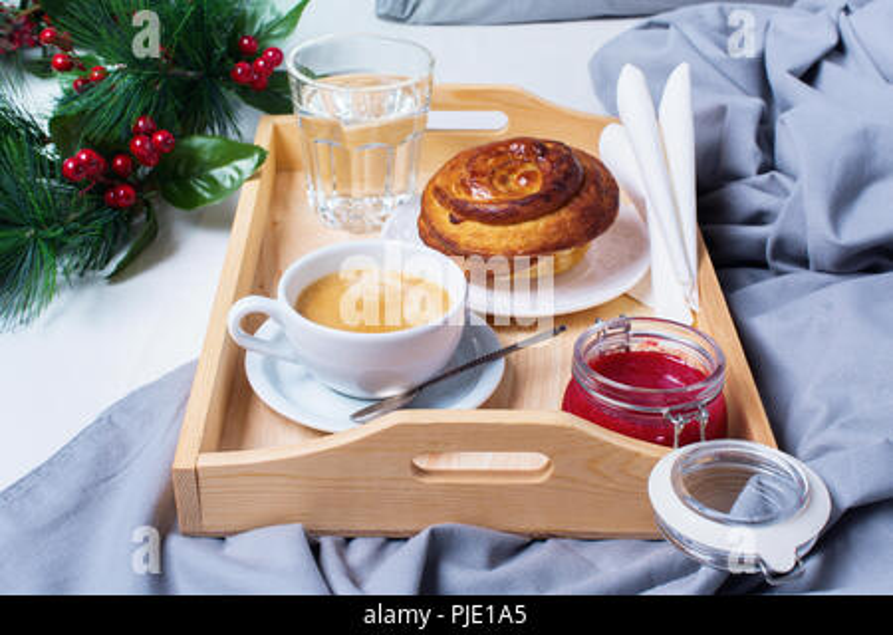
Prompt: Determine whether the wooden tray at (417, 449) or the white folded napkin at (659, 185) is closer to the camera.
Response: wooden tray

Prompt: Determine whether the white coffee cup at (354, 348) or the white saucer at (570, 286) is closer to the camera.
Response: white coffee cup

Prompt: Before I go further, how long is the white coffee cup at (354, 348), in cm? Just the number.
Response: 12.1

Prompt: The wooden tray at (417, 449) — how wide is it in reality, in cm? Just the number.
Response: 28.0

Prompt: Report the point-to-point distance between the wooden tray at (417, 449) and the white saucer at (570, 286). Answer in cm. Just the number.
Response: 20.1

